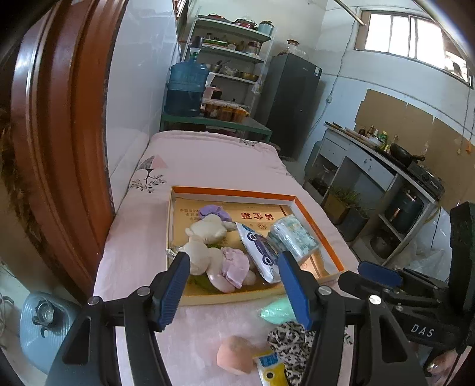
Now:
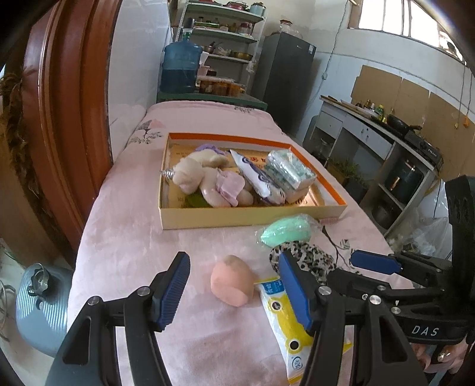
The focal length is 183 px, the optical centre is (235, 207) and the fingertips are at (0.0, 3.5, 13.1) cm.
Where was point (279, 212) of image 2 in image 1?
[280, 290]
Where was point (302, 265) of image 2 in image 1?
[294, 347]
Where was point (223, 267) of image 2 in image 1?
[227, 350]
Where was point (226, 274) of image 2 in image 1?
[231, 359]
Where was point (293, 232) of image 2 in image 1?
[290, 315]
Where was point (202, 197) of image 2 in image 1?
[209, 281]
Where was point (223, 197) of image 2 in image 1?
[228, 281]
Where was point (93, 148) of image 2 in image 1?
[94, 209]
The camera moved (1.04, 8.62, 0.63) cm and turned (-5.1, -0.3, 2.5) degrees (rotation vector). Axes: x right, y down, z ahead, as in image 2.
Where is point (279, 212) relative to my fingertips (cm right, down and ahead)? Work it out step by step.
Same point in image 1: (280, 290)
Lens distortion: too large to triangulate
Depth by eye ~ 23.5 cm
Right of the camera ~ 5.8 cm
Down from the camera ~ 0.7 cm
Offset = (right, down, depth) - fingertips = (5.8, 0.7, 23.5) - (0.0, 3.5, 13.1) = (5.8, -2.8, 10.4) cm
Between the fingers? no
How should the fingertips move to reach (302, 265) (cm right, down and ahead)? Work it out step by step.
Same point in image 1: (294, 347)
Lens distortion: too large to triangulate
Depth by eye ~ 16.1 cm
Right of the camera ~ 6.4 cm
Down from the camera ~ 5.6 cm
Offset = (right, down, depth) - fingertips = (6.4, 5.6, 16.1) - (0.0, 3.5, 13.1) = (6.4, 2.1, 3.0) cm
Between the fingers? no
